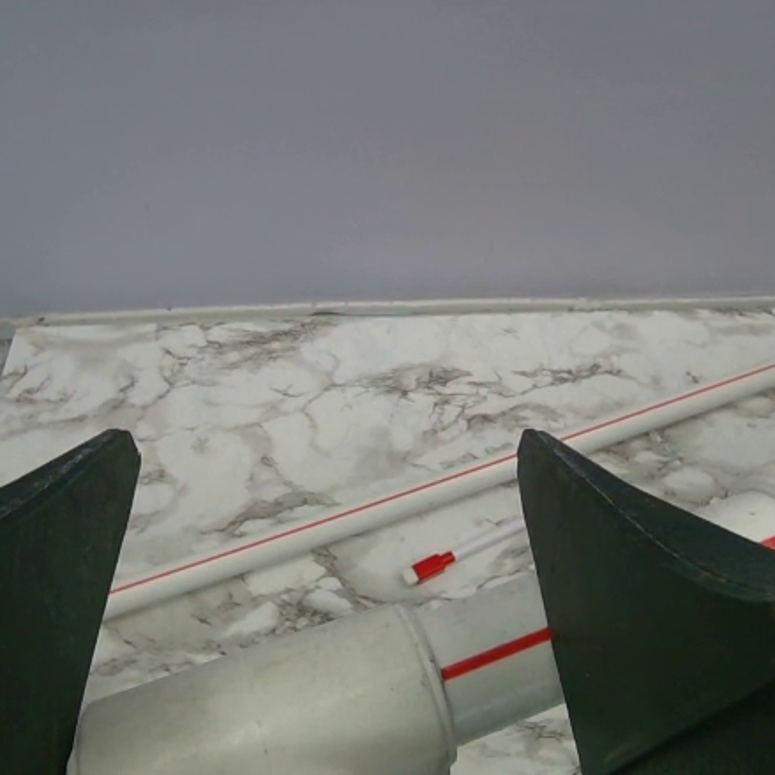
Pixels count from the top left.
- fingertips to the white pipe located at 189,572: 41.3 cm
